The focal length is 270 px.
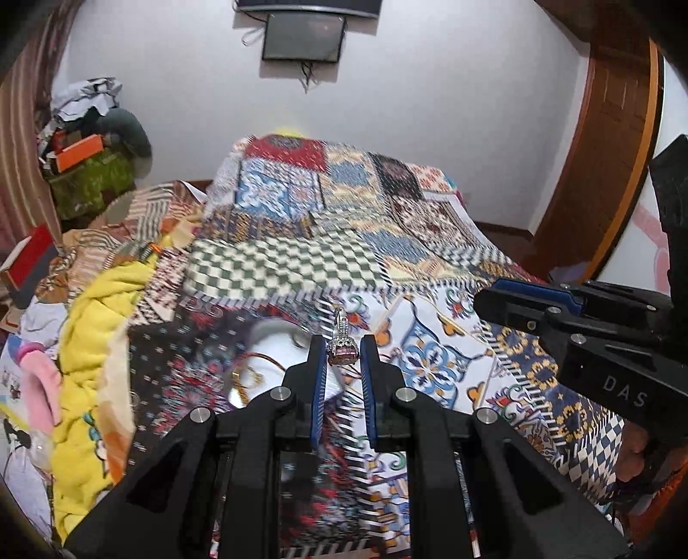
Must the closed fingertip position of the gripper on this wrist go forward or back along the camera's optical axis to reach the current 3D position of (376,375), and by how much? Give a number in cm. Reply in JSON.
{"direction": "back", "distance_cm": 4.2}

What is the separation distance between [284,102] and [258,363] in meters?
1.43

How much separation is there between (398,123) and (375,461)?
5.238 ft

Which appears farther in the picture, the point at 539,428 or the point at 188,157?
the point at 188,157

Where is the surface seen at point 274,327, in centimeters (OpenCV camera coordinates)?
(-6.7, 4.7, 24.0)

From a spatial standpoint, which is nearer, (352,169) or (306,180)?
(306,180)

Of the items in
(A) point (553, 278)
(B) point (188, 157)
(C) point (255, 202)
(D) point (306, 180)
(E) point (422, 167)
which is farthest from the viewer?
(A) point (553, 278)

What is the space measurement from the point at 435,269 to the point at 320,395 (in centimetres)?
33.4

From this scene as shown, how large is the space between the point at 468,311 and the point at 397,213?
417 mm

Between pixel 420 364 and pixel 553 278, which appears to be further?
pixel 553 278

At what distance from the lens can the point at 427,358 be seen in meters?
0.27

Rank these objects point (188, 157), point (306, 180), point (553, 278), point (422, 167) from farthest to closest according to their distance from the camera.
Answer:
point (553, 278) > point (188, 157) > point (422, 167) > point (306, 180)

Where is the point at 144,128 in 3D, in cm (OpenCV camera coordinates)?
(-119.9, -88.8, 103.9)

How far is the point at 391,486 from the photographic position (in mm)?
156

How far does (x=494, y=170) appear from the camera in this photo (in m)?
1.60

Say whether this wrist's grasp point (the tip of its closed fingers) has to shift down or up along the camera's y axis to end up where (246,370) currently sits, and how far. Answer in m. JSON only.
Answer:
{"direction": "down", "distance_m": 0.042}

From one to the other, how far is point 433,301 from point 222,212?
0.43 meters

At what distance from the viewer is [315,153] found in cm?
72.9

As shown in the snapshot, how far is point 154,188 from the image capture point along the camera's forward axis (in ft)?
2.58

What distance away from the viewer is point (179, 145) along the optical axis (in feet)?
3.92

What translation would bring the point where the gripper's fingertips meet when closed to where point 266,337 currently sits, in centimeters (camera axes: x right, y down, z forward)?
(-7.4, 2.2, 10.7)

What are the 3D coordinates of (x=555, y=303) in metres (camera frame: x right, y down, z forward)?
(0.102, 0.013, 0.098)

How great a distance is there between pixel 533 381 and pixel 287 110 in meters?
1.52

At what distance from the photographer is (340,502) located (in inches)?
5.56

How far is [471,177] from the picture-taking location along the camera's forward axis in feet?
5.36

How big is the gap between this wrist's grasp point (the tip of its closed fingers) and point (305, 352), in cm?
11.0

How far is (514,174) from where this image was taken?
162.9cm
